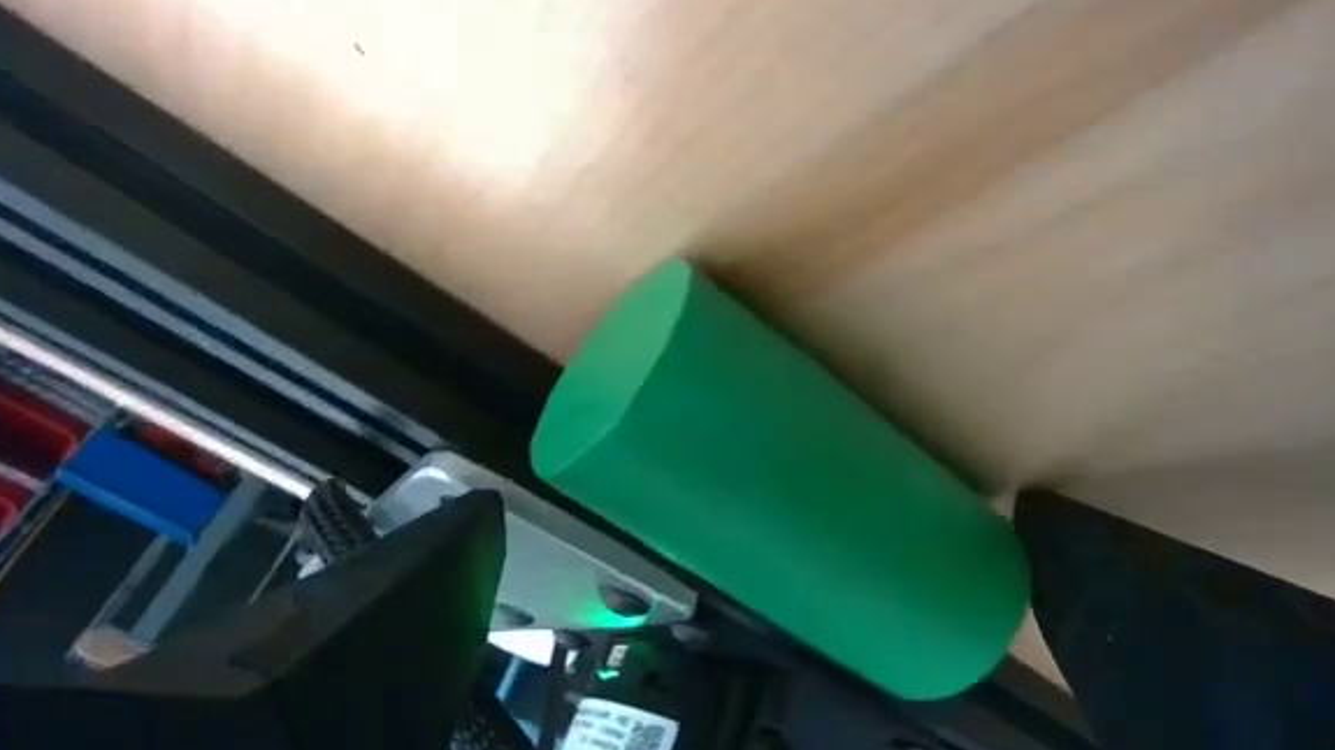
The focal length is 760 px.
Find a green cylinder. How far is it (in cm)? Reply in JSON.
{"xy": [709, 440], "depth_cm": 7.8}
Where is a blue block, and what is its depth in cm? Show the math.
Position in the image: (135, 484)
Opposite edges: (78, 452), (206, 521)
Apparent size = sqrt((206 - 78)^2 + (521 - 452)^2) = 145 px
True size ≈ 50.5 cm
Depth = focal length * true size / apparent size = 760 * 50.5 / 145 = 264.7 cm
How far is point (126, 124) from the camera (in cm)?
9.6
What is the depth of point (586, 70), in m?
0.070
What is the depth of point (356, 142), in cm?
9.1
